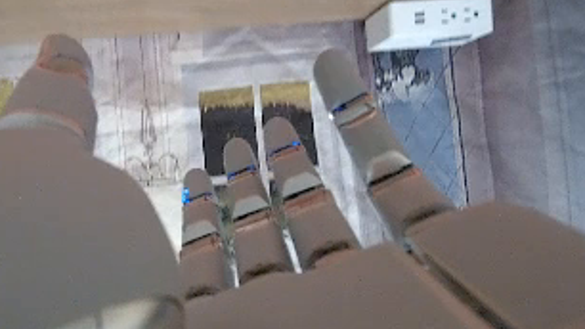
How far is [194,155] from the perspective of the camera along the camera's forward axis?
602mm

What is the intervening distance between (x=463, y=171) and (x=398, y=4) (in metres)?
0.253

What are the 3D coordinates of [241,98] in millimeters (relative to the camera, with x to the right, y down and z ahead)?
(-78, -89, 630)

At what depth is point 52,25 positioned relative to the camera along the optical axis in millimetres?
498

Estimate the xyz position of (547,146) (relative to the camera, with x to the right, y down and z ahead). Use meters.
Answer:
(0.346, -0.022, 0.726)

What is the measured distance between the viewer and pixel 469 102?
73.1 cm

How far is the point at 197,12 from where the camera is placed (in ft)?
1.781

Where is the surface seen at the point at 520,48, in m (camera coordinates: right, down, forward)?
(0.310, -0.151, 0.724)

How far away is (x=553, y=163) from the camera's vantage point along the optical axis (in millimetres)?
727

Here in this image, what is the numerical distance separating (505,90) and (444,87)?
3.13 inches

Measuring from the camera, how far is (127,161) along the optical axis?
22.61 inches

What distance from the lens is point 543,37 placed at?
2.379 feet

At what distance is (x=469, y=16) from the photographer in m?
0.648

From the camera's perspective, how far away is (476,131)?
731mm
